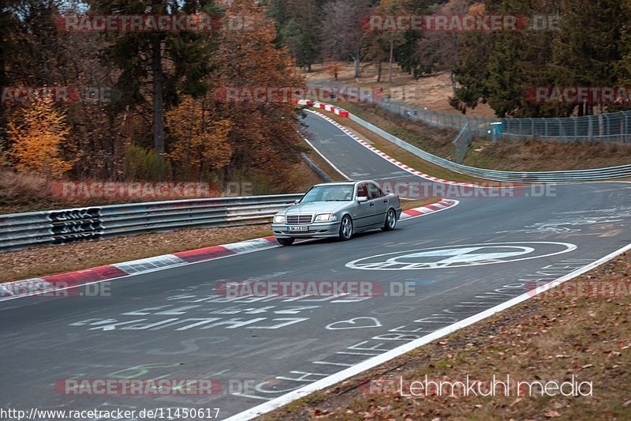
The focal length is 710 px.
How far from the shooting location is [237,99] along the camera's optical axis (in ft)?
122

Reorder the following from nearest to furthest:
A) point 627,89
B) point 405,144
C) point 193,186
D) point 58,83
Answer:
point 193,186 < point 58,83 < point 627,89 < point 405,144

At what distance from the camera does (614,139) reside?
47219 mm

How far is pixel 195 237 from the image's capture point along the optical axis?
19.0 metres

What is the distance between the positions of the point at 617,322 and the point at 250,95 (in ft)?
107

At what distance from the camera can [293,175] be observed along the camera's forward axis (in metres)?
49.4

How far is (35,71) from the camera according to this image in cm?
3041

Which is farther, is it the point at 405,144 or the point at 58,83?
the point at 405,144

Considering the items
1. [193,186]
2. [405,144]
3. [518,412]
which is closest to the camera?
[518,412]

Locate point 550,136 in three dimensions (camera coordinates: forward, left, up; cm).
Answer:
(5297, -1753, 554)

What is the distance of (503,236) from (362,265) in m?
5.01

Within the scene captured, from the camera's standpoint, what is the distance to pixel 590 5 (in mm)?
49562

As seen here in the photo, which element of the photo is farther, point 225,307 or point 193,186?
point 193,186

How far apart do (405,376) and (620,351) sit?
1.91 metres

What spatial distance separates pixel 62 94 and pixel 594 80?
36360 mm

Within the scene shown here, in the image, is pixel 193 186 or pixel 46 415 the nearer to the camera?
pixel 46 415

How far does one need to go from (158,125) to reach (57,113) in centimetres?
431

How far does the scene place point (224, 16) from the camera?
41406mm

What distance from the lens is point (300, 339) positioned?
24.8 ft

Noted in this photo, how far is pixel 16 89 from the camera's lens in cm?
2766

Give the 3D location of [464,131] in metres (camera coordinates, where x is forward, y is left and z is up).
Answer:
(59.88, -12.56, 6.66)

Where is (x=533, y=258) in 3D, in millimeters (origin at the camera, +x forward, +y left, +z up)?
(12750, -3923, -865)

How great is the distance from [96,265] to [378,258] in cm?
566
